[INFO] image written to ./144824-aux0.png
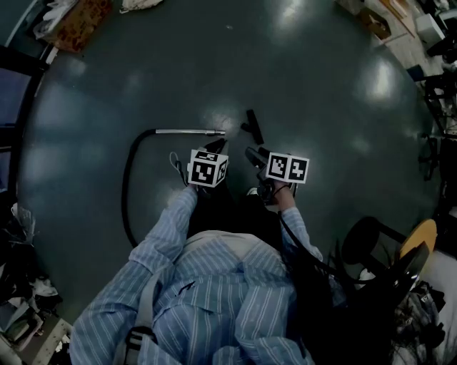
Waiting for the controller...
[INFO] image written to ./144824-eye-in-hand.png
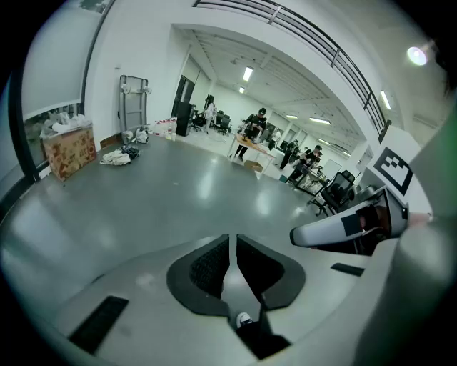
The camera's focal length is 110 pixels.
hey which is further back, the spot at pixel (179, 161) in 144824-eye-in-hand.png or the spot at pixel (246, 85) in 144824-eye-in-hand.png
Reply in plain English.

The spot at pixel (246, 85) in 144824-eye-in-hand.png is deeper.

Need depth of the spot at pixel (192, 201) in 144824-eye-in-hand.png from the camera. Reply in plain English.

Approximately 109 cm.

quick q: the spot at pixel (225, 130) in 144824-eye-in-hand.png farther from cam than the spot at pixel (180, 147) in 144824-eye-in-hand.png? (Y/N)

Y.

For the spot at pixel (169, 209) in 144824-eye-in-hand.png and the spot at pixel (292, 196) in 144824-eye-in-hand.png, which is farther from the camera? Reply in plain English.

The spot at pixel (292, 196) in 144824-eye-in-hand.png is further away.

